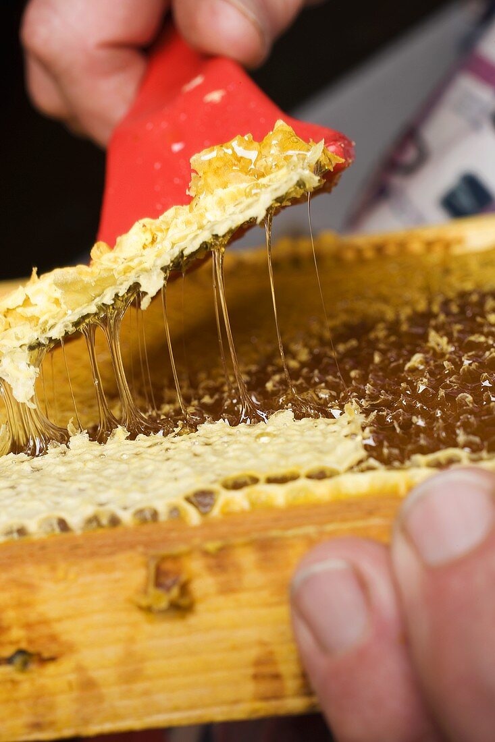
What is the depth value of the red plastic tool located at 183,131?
I'd say 20.5 cm.
